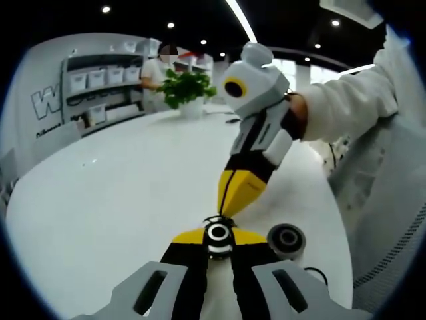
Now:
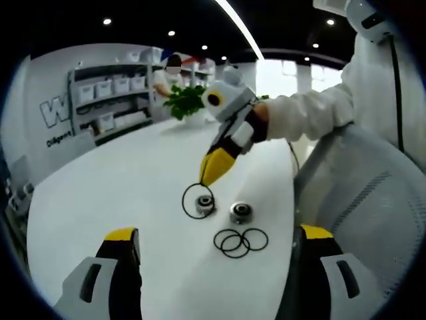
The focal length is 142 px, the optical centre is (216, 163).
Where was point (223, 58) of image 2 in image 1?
[222, 54]
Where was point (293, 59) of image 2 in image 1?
[292, 58]
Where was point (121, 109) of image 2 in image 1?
[114, 101]
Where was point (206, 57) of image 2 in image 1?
[204, 52]
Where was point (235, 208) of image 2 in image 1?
[275, 237]
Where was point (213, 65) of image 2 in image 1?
[211, 60]
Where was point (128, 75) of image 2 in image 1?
[123, 65]
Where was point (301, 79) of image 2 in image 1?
[299, 79]
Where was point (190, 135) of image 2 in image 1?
[186, 125]
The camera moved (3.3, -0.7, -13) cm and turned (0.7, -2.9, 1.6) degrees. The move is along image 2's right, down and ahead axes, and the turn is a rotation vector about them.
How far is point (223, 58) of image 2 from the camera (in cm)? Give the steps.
In image 1: (222, 54)
Lens distortion: too large to triangulate
Estimated depth ≈ 421.7 cm
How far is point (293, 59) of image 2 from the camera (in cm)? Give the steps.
In image 1: (292, 58)
Lens distortion: too large to triangulate
Estimated depth ≈ 351.9 cm
